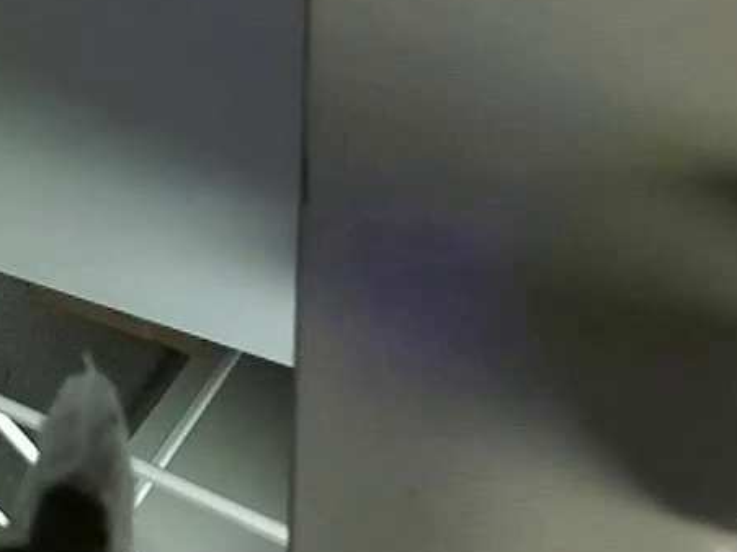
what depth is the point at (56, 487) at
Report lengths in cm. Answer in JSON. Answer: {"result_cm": 13.1}
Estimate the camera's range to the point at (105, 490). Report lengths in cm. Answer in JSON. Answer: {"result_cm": 13.2}
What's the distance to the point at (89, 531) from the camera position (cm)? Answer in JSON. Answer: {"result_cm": 12.2}
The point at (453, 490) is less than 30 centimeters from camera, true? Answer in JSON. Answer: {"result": true}
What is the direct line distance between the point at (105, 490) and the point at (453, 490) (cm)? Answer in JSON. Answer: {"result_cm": 11.5}
